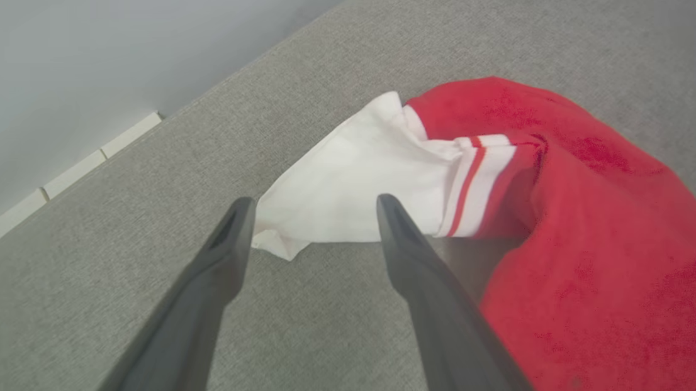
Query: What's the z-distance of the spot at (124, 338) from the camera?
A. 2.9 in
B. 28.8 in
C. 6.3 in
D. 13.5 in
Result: C
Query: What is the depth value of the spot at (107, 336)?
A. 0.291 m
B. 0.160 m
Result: B
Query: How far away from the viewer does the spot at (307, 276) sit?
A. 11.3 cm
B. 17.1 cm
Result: B
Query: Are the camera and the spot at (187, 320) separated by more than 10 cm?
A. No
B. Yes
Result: A
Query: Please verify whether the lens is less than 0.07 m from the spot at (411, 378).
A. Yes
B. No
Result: B
